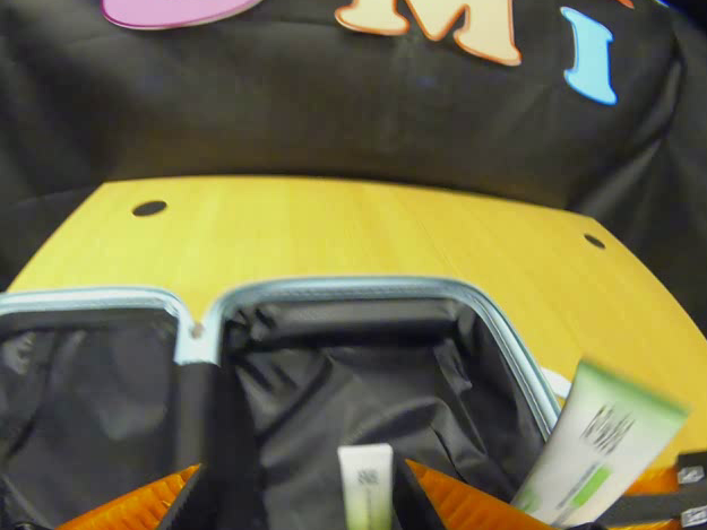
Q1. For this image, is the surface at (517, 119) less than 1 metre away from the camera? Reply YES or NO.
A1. YES

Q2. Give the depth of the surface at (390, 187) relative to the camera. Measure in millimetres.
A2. I'd estimate 627 millimetres.

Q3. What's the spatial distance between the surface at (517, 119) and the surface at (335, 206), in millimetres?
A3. Looks like 386 millimetres.

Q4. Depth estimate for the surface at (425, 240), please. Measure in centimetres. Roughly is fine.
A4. Looks like 48 centimetres.

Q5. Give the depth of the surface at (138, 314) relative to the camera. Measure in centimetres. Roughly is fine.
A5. Somewhere near 24 centimetres.

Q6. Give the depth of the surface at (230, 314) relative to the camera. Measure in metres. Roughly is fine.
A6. 0.25 metres from the camera.

